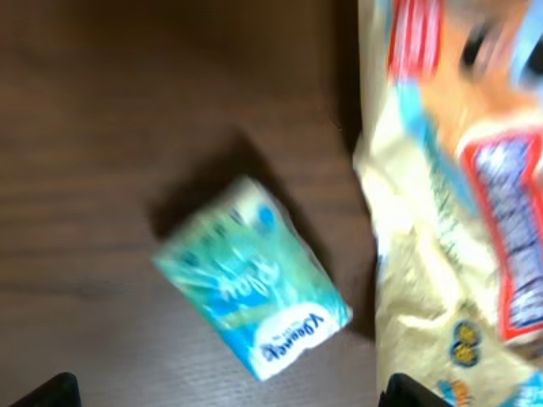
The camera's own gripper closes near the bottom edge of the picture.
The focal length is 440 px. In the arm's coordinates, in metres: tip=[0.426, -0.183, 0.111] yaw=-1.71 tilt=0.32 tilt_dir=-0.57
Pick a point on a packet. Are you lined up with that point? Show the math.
Packet: at (238, 262)
Spot straight below the gripper: (196, 296)
Gap right in the picture ≈ 0.015 m
Gap up in the picture ≈ 0.014 m
Picture right, in the arm's axes = (cos(yaw), sin(yaw)) = (cos(-1.71), sin(-1.71)) = (-0.139, -0.990)
Picture up, in the arm's axes = (-sin(yaw), cos(yaw)) = (0.990, -0.139)
Move = gap right × picture right + gap up × picture up = 0.015 × (-0.139, -0.990) + 0.014 × (0.990, -0.139) = (0.012, -0.017) m
Target = tip + move = (0.426, -0.183) + (0.012, -0.017) = (0.438, -0.200) m
Distance to move = √(0.012² + (-0.017)²) = 0.021 m
Lined up (within 0.02 m)? 0.021 ≥ 0.02, so no
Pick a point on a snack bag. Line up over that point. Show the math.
Snack bag: at (490, 73)
Spot straight below the gripper: (196, 296)
Gap right in the picture ≈ 0.103 m
Gap up in the picture ≈ 0.084 m
Picture right, in the arm's axes = (cos(yaw), sin(yaw)) = (cos(-1.71), sin(-1.71)) = (-0.139, -0.990)
Picture up, in the arm's axes = (-sin(yaw), cos(yaw)) = (0.990, -0.139)
Move = gap right × picture right + gap up × picture up = 0.103 × (-0.139, -0.990) + 0.084 × (0.990, -0.139) = (0.069, -0.114) m
Target = tip + move = (0.426, -0.183) + (0.069, -0.114) = (0.495, -0.297) m
Distance to move = √(0.069² + (-0.114)²) = 0.133 m
Lined up to begin with (within 0.02 m)? 0.133 ≥ 0.02, so no
